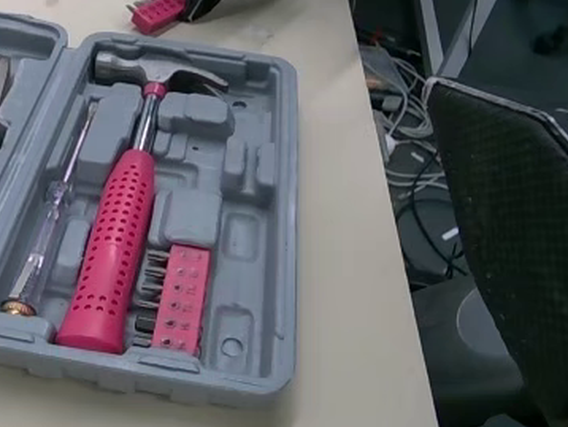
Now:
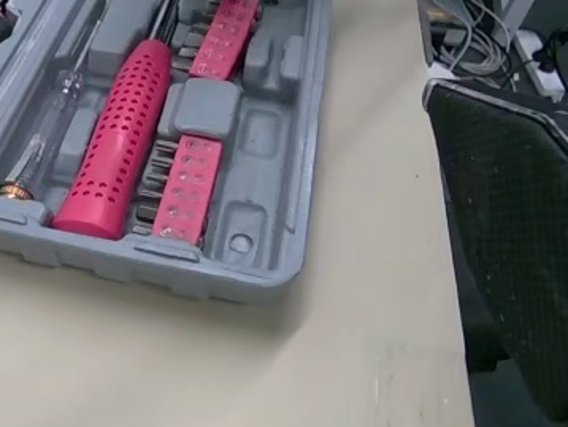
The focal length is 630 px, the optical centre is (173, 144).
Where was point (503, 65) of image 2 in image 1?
hidden
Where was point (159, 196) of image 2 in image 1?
[154, 306]
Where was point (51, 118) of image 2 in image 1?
[47, 230]
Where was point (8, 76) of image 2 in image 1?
[3, 191]
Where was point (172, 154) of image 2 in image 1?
[163, 264]
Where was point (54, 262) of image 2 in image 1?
[59, 376]
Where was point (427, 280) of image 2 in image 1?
[401, 374]
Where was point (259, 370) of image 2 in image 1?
out of view
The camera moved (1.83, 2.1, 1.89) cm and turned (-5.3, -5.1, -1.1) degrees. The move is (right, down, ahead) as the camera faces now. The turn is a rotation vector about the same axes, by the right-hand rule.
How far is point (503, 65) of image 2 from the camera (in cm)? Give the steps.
Same point in image 1: hidden, so can't triangulate
Estimated depth ≈ 143.0 cm
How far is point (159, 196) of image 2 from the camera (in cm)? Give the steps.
Same point in image 1: (154, 306)
Lens distortion: small
With the camera's turn undone = (154, 306) rotated by (5.3, 5.1, 1.1) degrees = (207, 245)
Disparity in y = 245 - 196 = 49 px
Pixels from centre = 245 - 144 = 101 px
Depth = (focal length × move down - pixels from centre × move ahead) / disparity = (630 × 2.1 - 101 × 1.89) / 49 = (1323 - 190.89) / 49 = 1132.11 / 49 = 23.1 cm
